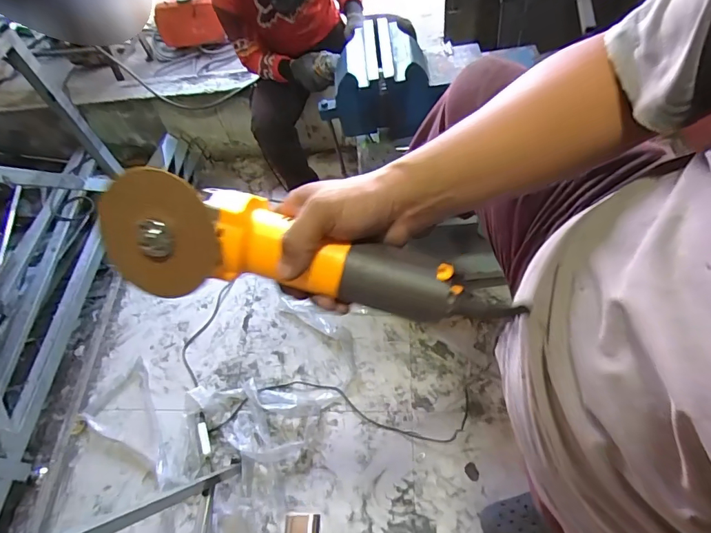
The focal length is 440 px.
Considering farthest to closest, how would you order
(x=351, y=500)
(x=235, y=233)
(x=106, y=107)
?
(x=106, y=107), (x=351, y=500), (x=235, y=233)

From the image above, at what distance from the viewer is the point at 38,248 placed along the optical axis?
1.776 metres

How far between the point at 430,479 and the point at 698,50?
128.5cm

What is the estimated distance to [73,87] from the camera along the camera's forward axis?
1.903m

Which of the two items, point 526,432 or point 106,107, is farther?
point 106,107

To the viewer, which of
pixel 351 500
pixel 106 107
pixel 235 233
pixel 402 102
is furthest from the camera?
pixel 106 107

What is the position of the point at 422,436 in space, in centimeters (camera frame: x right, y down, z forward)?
(20.8, 52.6, 137.0)

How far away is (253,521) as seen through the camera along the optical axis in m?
1.293

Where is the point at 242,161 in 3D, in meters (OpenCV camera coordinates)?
(-0.539, -0.499, 2.103)

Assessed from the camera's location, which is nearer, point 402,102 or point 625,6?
point 402,102

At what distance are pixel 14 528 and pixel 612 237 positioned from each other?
1.763 metres

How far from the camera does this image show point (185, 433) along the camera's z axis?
1459mm

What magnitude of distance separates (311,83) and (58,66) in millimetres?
1488

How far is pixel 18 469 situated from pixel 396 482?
1123mm

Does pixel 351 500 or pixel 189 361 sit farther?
pixel 189 361

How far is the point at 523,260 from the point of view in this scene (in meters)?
0.588

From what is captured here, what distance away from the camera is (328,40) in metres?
1.607

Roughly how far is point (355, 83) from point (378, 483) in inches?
44.80

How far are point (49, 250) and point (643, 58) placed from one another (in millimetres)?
2000

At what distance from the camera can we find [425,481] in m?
1.310

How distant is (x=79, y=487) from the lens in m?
1.389

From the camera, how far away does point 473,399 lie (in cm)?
140.4

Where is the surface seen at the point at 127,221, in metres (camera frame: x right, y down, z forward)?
(-0.177, -0.035, 0.343)
